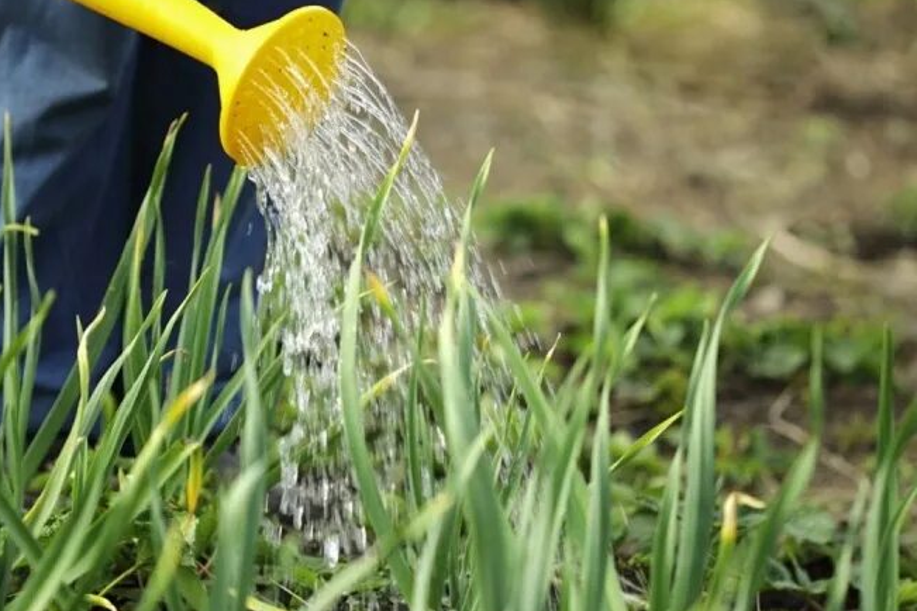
(1) How much distance separates the camera from the sprinkler head of watering can at column 278, row 80? Tell me briefly.
Solution: Around 1.90 m.
(2) How long is the sprinkler head of watering can at column 278, row 80? Tell me briefly.
Solution: 0.12 m or so.
